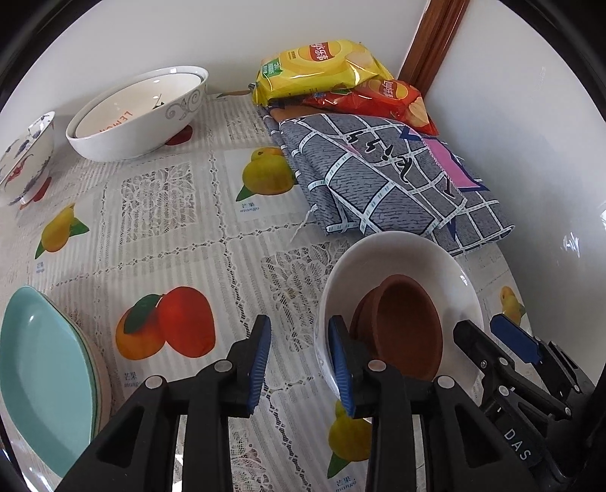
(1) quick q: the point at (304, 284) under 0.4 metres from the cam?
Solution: Yes.
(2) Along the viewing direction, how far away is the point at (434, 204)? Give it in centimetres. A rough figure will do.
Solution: ~21 centimetres.
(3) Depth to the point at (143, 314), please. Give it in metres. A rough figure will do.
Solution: ~0.14 metres.
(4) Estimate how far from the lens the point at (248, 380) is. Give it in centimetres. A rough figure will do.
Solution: ~7 centimetres.
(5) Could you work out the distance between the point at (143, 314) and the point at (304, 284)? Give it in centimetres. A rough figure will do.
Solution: ~13 centimetres.
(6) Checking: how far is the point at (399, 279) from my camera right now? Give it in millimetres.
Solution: ~131 millimetres.
